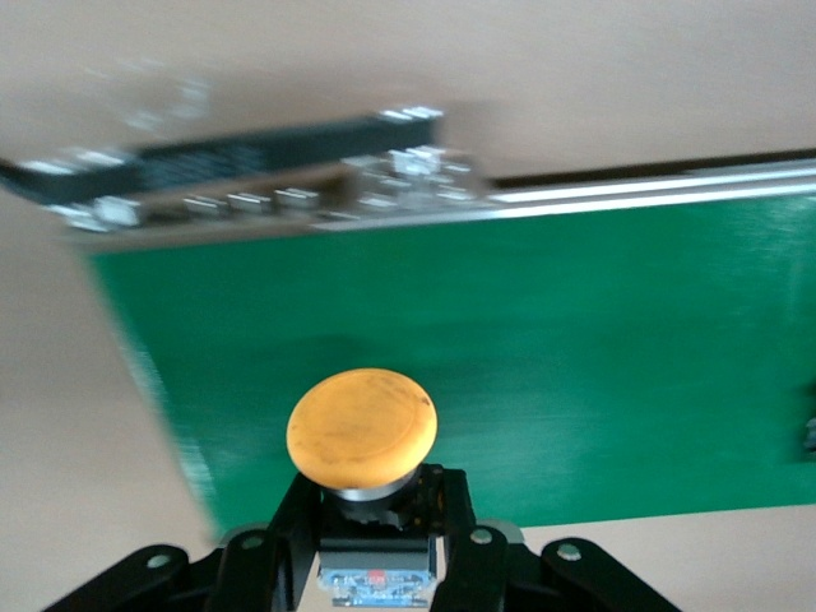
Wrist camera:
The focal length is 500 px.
Before I do anything, I need to know how wide the yellow button located at (361, 430) is. Reply in plain English.
From the image, the width of the yellow button located at (361, 430) is estimated at 3.9 cm.
